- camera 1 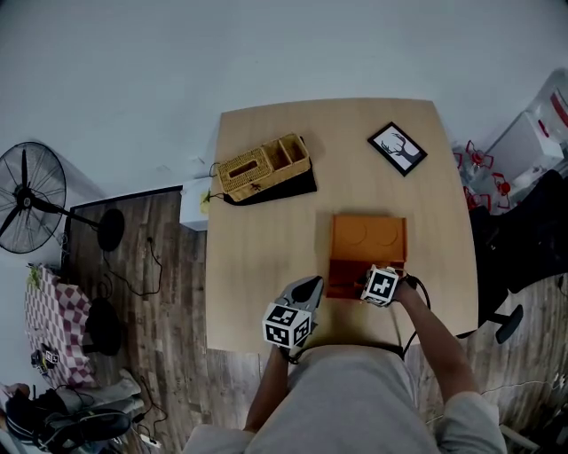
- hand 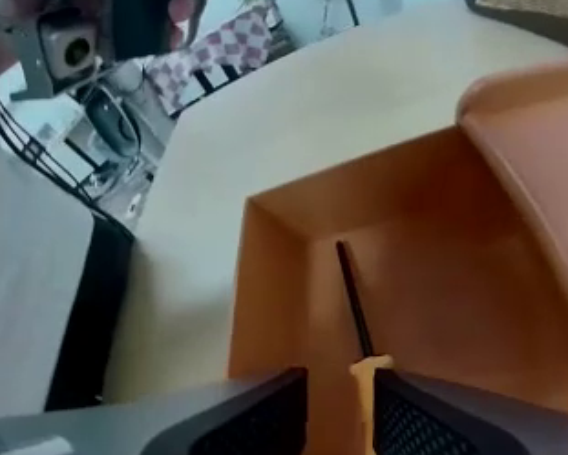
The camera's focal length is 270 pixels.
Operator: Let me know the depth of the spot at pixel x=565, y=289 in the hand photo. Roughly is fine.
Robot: 6 cm
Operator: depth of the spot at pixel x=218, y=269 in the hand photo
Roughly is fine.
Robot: 23 cm
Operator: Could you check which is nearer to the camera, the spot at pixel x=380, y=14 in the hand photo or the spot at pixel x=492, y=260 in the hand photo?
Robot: the spot at pixel x=492, y=260 in the hand photo
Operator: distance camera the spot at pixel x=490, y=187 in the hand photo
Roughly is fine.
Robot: 13 cm
